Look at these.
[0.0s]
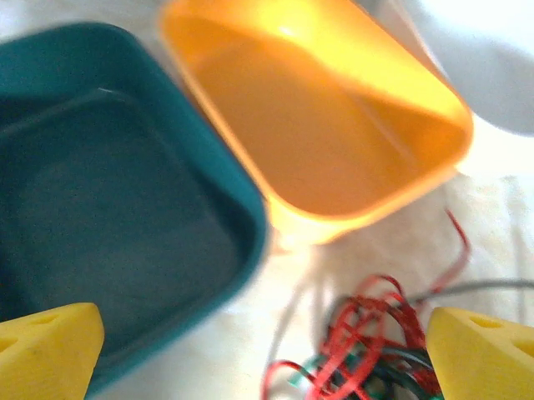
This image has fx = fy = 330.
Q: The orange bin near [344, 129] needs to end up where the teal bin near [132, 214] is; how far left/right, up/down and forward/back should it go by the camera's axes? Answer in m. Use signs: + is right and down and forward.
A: (-0.170, 0.075, -0.052)
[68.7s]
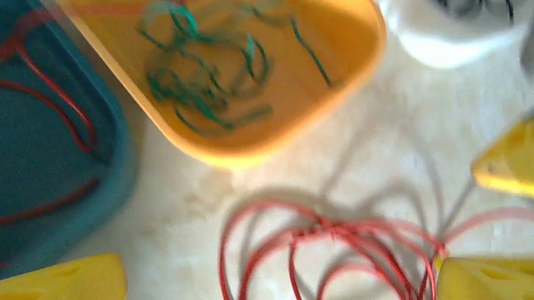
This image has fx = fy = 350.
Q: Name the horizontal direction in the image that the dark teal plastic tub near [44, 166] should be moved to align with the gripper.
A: right
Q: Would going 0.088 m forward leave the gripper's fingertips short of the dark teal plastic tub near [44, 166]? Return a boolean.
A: true
